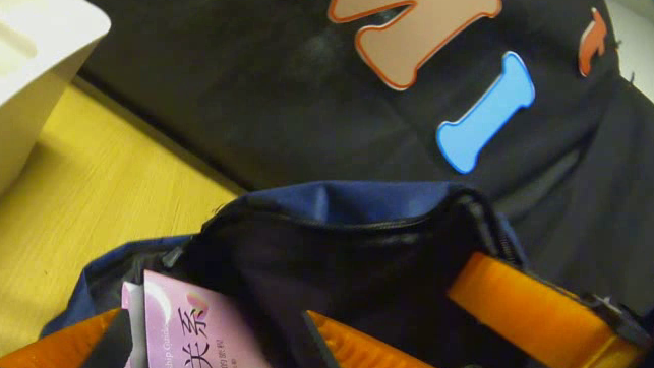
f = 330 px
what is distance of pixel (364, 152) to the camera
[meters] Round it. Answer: 0.57 m
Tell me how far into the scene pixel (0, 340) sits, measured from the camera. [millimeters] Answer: 116 mm
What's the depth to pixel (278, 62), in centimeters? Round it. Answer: 42 cm
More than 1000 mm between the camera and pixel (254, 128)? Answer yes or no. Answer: no
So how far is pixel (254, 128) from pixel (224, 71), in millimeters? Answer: 115 mm
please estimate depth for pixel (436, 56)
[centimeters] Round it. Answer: 46 cm
